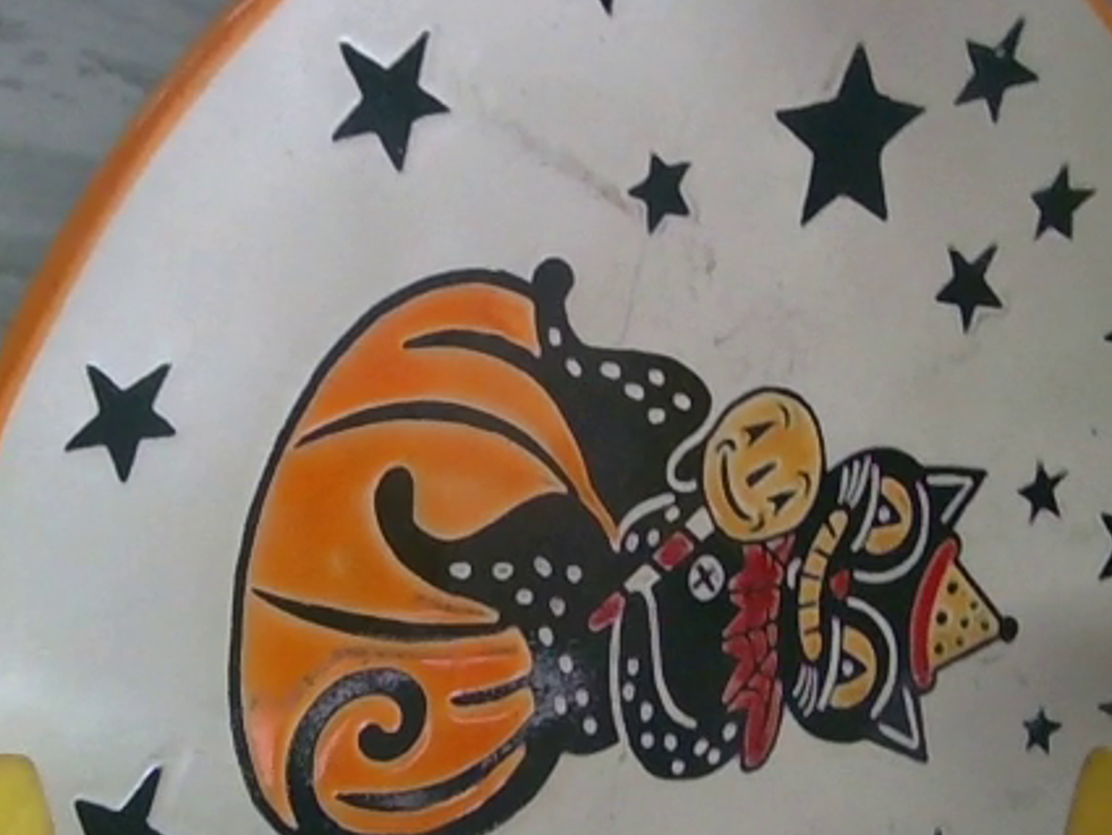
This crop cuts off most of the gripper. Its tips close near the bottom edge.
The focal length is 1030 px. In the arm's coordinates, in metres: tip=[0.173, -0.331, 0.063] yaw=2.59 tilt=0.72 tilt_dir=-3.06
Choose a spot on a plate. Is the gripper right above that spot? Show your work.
Plate: at (605, 456)
Where the gripper would land: (366, 694)
Error right in the image ≈ 0.034 m
Error up in the image ≈ 0.028 m
Image right, in the arm's axes = (cos(yaw), sin(yaw)) = (cos(2.59), sin(2.59)) = (-0.852, 0.524)
Image up, in the arm's axes = (-sin(yaw), cos(yaw)) = (-0.524, -0.852)
Move = error right × image right + error up × image up = 0.034 × (-0.852, 0.524) + 0.028 × (-0.524, -0.852) = (-0.044, -0.006) m
Goal = tip + move = (0.173, -0.331) + (-0.044, -0.006) = (0.129, -0.337) m
Length of the move = √((-0.044)² + (-0.006)²) = 0.044 m
Lined up (within 0.02 m)? 0.044 ≥ 0.02, so no
